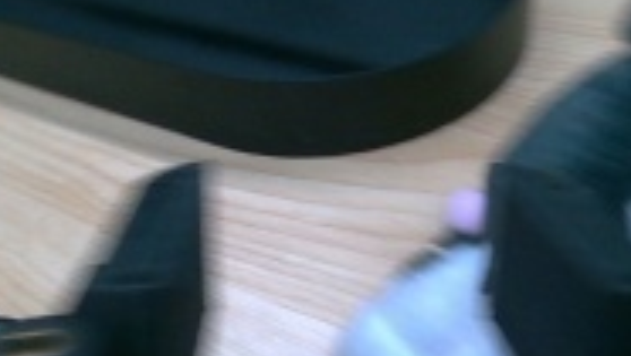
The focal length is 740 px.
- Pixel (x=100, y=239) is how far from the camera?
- Roughly 8.6 in.
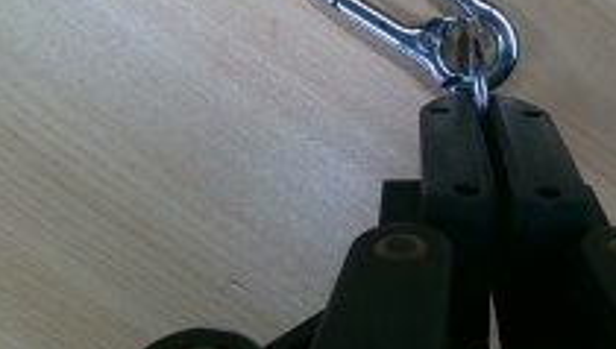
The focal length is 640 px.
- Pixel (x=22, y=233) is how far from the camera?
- Roughly 6.2 in.
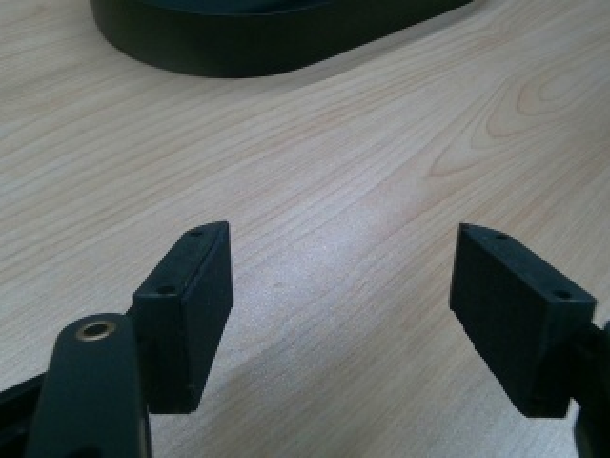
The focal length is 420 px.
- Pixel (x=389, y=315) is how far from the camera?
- Roughly 5.2 in.
